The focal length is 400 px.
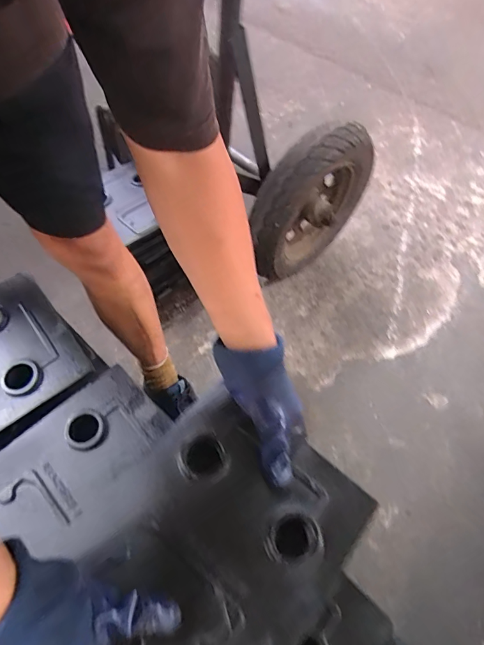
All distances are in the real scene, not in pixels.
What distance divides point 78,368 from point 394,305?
86.0cm

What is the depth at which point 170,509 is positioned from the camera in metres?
0.38

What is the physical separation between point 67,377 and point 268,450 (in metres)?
0.31

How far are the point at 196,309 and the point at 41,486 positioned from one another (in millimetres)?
622

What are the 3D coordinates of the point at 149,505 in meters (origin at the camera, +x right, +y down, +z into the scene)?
(-0.088, 0.174, 0.384)

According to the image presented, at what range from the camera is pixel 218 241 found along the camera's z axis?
360 millimetres

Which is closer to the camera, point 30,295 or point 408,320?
point 30,295

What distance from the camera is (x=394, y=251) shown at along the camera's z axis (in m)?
1.23

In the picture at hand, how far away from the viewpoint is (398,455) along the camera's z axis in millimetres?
898

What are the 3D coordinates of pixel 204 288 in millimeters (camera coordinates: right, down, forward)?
(-35, -32, 385)

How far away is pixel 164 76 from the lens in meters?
0.26

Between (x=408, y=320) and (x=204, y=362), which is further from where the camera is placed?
(x=408, y=320)

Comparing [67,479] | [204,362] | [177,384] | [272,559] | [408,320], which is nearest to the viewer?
[272,559]

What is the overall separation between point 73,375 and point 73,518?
0.591 ft

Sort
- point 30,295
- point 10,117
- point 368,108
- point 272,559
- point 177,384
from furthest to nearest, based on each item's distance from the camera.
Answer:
1. point 368,108
2. point 177,384
3. point 30,295
4. point 10,117
5. point 272,559

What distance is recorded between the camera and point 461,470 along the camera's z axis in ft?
2.92

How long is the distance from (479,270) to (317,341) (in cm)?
58.0

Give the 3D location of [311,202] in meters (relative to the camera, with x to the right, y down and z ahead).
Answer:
(0.168, -0.287, 0.972)

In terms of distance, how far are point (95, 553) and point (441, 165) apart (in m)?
1.72

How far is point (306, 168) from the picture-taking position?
0.81m

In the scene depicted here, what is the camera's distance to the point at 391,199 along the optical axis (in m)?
1.36

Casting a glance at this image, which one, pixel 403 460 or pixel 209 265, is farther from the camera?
pixel 403 460

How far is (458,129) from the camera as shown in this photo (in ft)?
5.31
